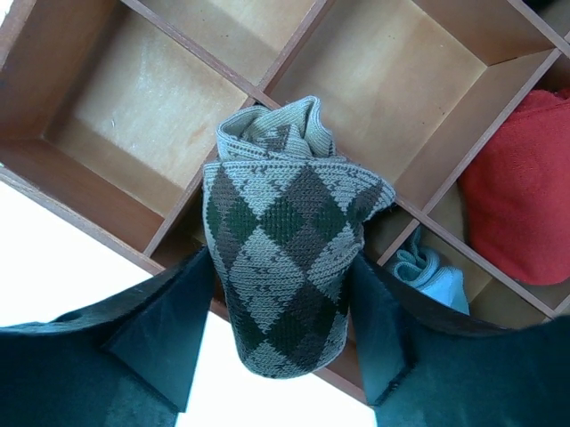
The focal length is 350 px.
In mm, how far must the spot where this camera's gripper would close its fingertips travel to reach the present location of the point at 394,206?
58

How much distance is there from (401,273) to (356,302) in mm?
54

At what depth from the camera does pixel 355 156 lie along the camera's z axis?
185 mm

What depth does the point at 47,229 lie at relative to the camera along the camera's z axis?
0.190 meters

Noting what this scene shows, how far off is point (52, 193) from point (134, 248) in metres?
0.040

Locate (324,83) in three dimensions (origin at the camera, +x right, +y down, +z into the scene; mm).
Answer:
(16, -65, 175)

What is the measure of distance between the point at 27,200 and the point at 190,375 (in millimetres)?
145

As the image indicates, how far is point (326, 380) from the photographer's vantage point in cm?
16.5

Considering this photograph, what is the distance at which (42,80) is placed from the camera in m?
0.153

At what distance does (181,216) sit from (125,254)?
2.8cm

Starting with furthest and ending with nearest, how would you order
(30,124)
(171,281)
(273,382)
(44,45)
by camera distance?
1. (273,382)
2. (30,124)
3. (44,45)
4. (171,281)

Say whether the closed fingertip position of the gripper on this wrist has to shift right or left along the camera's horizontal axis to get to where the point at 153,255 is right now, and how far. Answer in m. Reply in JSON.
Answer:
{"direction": "left", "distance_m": 0.055}

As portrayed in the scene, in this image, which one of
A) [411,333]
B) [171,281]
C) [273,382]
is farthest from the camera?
[273,382]

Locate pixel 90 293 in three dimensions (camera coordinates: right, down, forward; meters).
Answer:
(-0.116, 0.047, 0.200)

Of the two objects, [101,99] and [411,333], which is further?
[101,99]

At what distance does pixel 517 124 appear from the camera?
139mm

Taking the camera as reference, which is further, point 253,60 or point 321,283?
point 253,60

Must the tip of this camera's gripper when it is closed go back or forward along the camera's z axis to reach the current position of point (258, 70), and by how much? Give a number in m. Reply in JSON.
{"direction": "forward", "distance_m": 0.024}

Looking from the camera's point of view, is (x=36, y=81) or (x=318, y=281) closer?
(x=318, y=281)

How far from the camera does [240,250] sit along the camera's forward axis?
11.5cm

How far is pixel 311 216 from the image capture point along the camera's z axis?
0.361 ft

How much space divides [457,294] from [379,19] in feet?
0.465

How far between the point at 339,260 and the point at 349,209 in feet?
0.059

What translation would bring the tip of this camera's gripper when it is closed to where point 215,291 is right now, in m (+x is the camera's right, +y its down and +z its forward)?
(-0.028, 0.017, 0.006)

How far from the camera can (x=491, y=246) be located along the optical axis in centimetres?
16.8

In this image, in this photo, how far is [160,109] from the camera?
17.7cm

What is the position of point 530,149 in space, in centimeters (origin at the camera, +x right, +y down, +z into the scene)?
(9.7, -2.5, 14.1)
